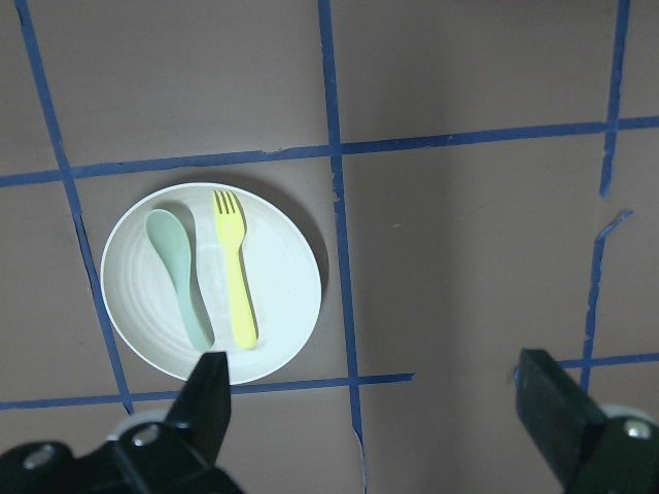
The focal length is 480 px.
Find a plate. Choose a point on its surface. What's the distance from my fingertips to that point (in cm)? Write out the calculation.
Where the fingertips would meet: pixel (372, 362), depth ≈ 15.9 cm
Plate: pixel (289, 279), depth ≈ 45.3 cm
Ahead = object depth - fingertip depth = 45.3 - 15.9 = 29.4 cm
Right of the fingertips ≈ -5.7 cm
Down from the fingertips ≈ -0.7 cm
Straight-line distance = √(ahead² + right² + down²) = √(29.4² + (-5.7)² + (-0.7)²) = 30.0 cm
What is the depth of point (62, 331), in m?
0.473
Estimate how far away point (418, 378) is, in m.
0.492
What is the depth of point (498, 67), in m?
0.397
